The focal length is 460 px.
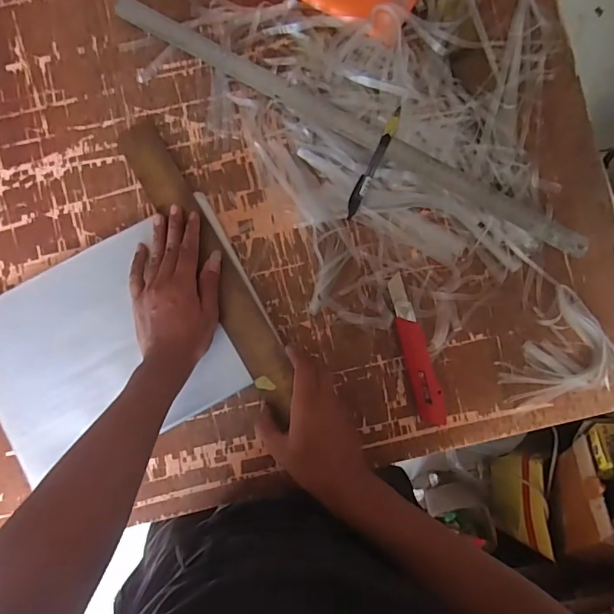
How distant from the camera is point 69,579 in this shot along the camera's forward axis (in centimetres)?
34.9

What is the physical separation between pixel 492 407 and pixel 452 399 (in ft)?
0.162

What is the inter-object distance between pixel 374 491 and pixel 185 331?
0.253 m

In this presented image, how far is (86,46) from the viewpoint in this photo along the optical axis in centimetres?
56.8

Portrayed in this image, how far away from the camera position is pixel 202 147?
21.97 inches

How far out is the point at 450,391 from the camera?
53.9 centimetres

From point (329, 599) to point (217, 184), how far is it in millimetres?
444

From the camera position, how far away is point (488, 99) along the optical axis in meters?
0.540

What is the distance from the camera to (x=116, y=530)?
38.9 cm

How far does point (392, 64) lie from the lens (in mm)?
535

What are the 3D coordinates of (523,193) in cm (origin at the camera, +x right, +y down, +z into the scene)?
(25.3, -13.2, 53.0)

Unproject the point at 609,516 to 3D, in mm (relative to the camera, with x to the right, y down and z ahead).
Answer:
(562, 389, 845)

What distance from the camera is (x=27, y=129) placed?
563 millimetres

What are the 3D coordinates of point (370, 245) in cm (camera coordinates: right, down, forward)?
(7.6, -7.5, 54.7)

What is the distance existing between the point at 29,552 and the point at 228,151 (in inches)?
17.54

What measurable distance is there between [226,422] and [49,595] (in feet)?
0.787

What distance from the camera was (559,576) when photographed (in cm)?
102.5

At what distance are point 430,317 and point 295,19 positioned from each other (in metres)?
0.400
